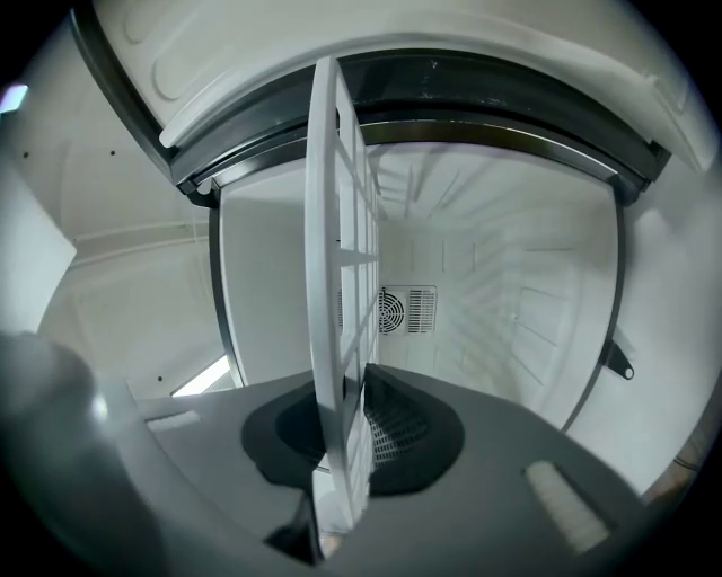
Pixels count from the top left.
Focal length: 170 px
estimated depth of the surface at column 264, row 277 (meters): 0.208
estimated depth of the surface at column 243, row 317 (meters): 0.176
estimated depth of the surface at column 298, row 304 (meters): 0.281
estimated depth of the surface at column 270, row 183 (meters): 0.136
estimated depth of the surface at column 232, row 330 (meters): 0.164
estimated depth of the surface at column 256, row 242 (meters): 0.191
